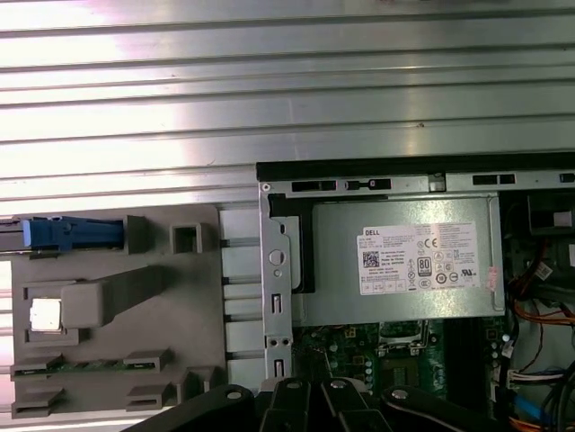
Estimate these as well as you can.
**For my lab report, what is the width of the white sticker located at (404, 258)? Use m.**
Around 0.04 m.

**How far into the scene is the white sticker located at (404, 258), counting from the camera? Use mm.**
Around 224 mm.

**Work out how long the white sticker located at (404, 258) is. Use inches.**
Around 3 in.

